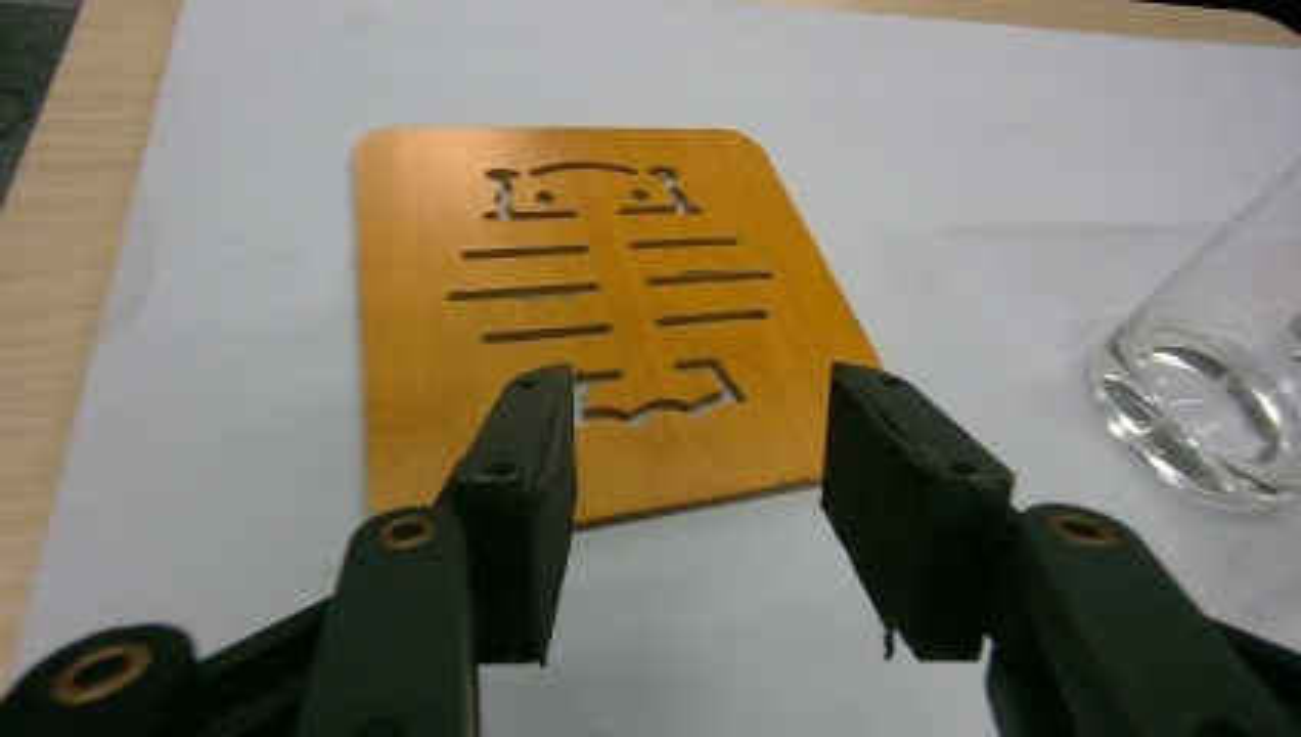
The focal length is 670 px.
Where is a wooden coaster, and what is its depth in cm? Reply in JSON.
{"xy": [602, 253], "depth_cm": 19.8}
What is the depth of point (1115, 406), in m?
0.20
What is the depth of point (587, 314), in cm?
18.3
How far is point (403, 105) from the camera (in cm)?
22.6
